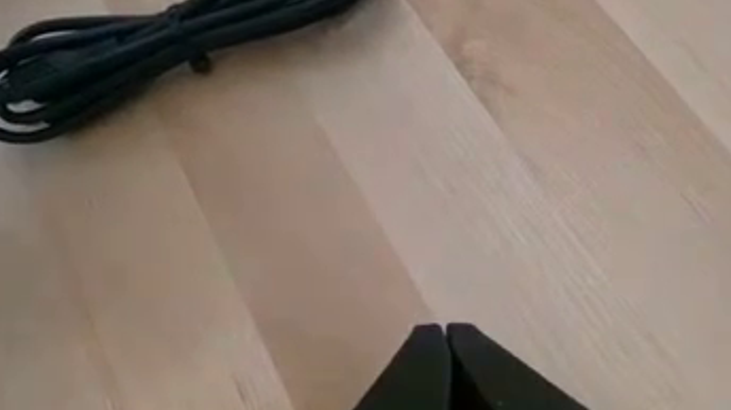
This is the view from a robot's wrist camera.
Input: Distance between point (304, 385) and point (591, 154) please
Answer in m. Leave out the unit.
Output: 0.110
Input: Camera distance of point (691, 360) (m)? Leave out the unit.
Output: 0.180
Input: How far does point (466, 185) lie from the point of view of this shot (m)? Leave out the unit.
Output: 0.213
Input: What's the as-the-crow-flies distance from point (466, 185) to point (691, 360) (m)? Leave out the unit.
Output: 0.080
